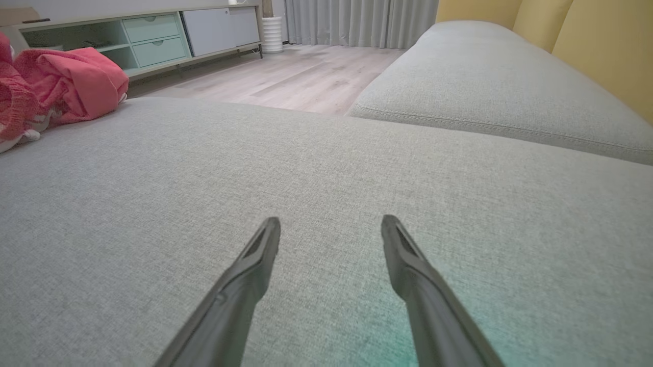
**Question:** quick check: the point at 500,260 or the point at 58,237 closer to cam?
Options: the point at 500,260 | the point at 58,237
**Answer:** the point at 500,260

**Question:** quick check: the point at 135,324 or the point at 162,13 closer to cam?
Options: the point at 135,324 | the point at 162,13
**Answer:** the point at 135,324

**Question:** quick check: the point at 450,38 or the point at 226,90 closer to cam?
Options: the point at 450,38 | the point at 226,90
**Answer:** the point at 450,38

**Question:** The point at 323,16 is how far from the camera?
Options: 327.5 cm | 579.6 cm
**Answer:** 327.5 cm

